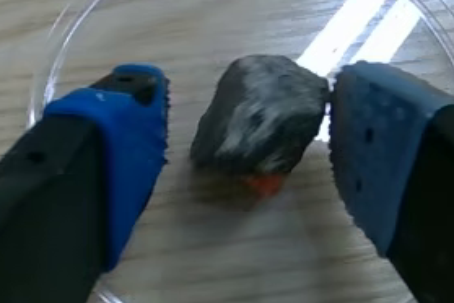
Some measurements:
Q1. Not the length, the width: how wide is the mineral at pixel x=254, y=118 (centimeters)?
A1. Around 2.2 centimeters across.

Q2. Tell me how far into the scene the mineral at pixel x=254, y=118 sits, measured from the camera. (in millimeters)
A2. It's about 125 millimeters away.

